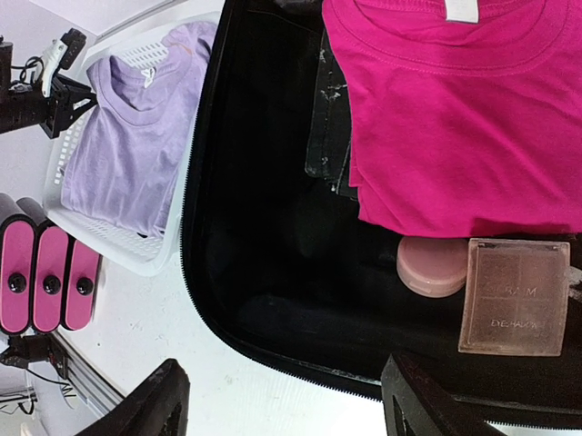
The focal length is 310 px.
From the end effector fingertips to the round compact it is 0.133 metres.
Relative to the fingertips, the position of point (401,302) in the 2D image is higher.
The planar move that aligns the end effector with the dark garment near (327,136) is 0.033 metres right and 0.041 metres up.
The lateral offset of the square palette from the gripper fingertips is 0.131 metres right.
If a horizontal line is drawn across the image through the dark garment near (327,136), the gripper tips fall below it.
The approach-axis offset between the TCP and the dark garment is 0.177 metres.
